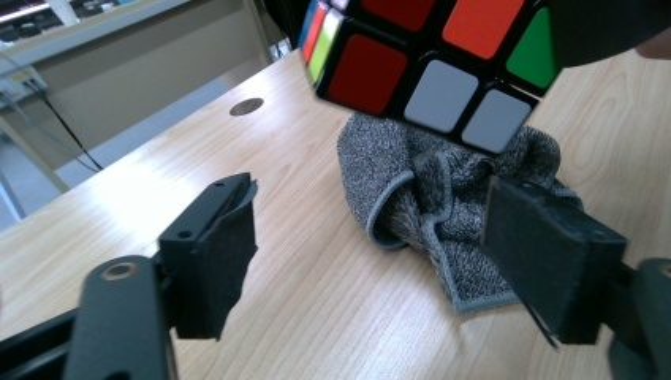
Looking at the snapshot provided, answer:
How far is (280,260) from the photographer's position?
243 mm

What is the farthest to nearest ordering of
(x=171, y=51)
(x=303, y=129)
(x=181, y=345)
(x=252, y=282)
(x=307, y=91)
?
(x=171, y=51) → (x=307, y=91) → (x=303, y=129) → (x=252, y=282) → (x=181, y=345)

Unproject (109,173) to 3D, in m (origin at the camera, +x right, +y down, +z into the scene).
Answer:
(-0.275, -0.020, 0.416)

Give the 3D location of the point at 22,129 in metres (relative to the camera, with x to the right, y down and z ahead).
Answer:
(-1.072, -0.210, 1.171)

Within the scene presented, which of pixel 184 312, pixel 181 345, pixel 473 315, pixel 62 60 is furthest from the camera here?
pixel 62 60

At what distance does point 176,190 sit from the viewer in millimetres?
348

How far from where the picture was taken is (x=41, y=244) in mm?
331

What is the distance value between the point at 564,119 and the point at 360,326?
0.805 ft

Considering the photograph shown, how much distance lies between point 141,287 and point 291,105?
399mm

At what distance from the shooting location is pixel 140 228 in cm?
31.2

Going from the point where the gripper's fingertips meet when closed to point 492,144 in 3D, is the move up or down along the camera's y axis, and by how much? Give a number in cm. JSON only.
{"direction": "up", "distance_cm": 2.0}

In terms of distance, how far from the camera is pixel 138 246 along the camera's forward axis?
0.294m

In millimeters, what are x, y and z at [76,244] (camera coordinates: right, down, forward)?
(-241, 51, 318)

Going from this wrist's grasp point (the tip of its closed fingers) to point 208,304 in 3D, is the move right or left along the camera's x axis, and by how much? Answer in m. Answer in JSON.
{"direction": "left", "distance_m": 0.036}

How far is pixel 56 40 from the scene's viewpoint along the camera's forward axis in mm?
1175

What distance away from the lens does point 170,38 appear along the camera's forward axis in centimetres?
146.3

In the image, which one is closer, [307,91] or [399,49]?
[399,49]

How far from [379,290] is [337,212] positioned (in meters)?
0.078

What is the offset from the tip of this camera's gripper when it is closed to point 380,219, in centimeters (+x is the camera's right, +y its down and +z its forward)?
(1.9, 1.1, 10.3)

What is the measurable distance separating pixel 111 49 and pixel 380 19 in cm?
159.2

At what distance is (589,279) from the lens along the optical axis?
62 mm

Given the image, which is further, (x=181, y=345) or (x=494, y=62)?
(x=181, y=345)

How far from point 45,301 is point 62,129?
4.241 feet

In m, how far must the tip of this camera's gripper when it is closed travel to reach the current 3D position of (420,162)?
0.101

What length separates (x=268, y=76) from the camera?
1.786 ft

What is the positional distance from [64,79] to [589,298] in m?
1.599

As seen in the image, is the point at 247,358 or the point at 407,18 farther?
the point at 247,358
